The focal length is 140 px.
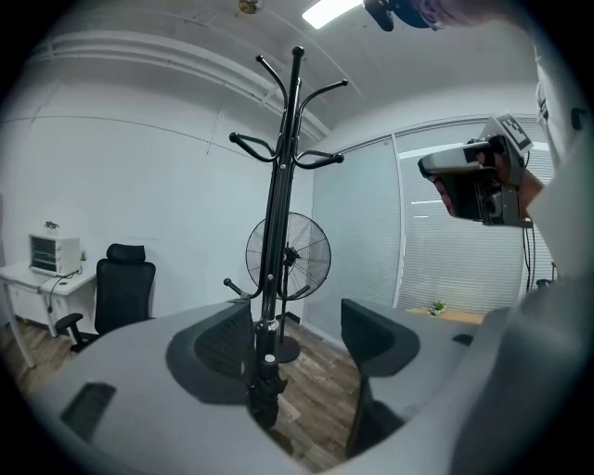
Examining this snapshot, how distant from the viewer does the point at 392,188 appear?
3.751ft

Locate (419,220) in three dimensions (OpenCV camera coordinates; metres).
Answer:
(1.043, -0.130, 0.952)

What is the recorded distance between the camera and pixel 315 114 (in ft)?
5.95

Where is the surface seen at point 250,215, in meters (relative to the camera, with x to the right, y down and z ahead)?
(-0.548, -0.234, 1.579)

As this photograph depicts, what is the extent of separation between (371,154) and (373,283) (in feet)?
4.47

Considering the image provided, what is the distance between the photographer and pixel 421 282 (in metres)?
0.89

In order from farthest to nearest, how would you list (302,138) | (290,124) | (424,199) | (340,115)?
(302,138) → (340,115) → (424,199) → (290,124)

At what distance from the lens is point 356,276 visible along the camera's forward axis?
4.391 feet

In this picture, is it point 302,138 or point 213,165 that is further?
point 302,138

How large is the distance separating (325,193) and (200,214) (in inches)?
56.93

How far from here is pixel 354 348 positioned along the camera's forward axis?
0.07 meters

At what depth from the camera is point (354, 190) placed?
1.44m

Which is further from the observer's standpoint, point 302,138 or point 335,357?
point 302,138

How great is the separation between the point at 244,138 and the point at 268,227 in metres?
0.19

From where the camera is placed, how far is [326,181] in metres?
1.73

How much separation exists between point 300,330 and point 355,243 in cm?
134.2

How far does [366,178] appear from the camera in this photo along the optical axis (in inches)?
52.90

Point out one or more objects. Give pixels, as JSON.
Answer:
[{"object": "umbrella", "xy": [264, 391]}]
